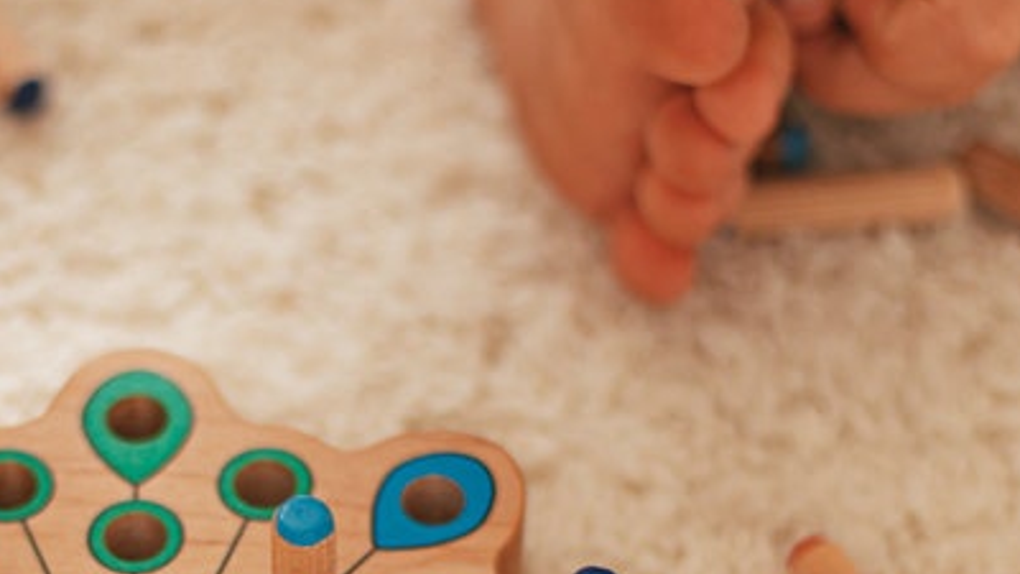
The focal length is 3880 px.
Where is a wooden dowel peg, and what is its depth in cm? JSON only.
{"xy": [852, 200], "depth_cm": 74.9}
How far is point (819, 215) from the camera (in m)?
0.749
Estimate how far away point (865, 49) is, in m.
0.739
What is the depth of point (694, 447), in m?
0.716
